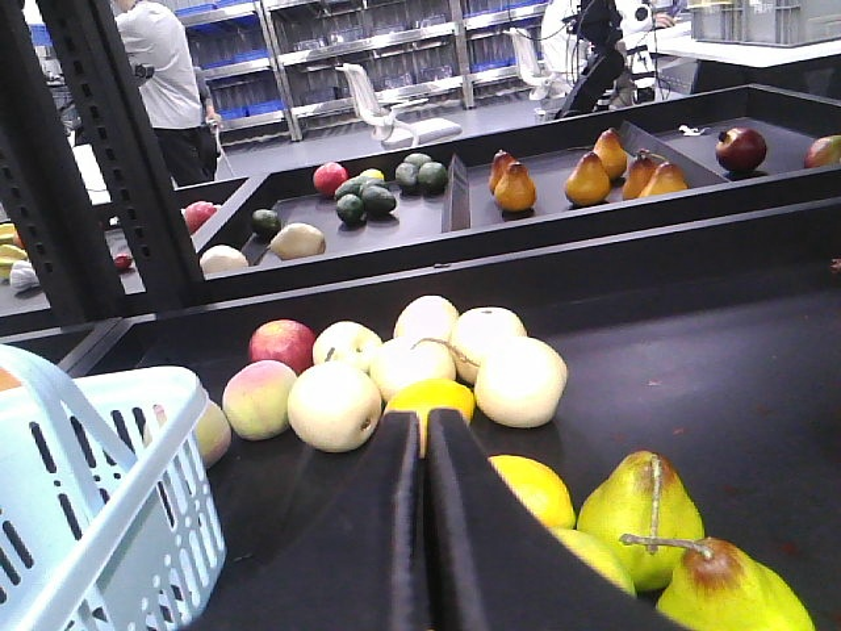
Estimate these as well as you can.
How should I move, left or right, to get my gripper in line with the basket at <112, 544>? Hmm, left.
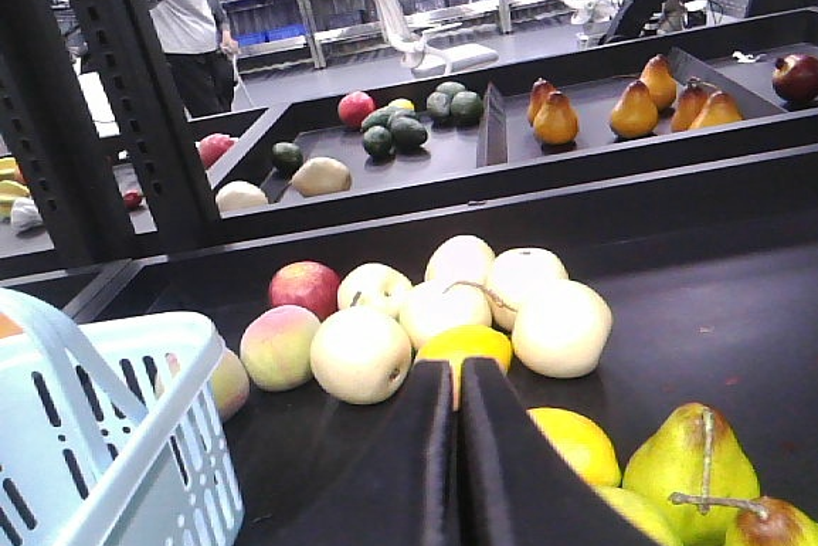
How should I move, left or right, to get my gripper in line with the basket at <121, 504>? Hmm, left.
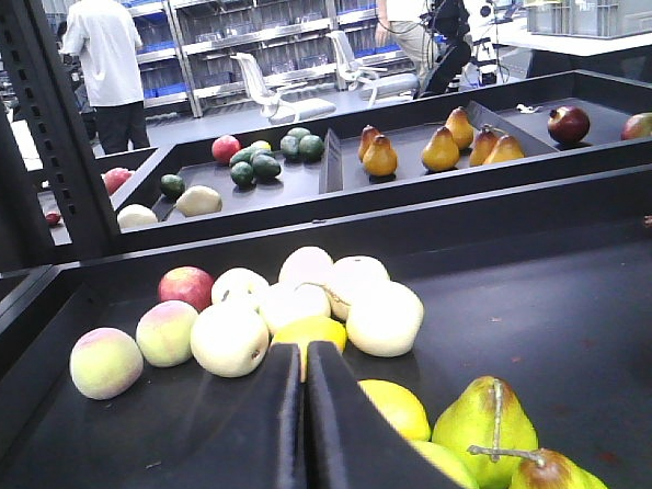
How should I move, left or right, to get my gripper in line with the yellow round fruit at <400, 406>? Hmm, right.
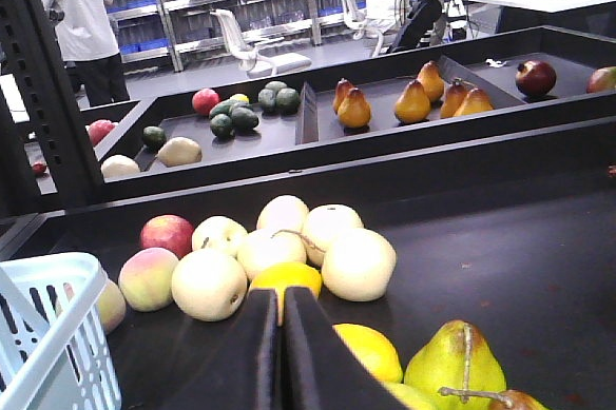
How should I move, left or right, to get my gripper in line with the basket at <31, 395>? Hmm, left.
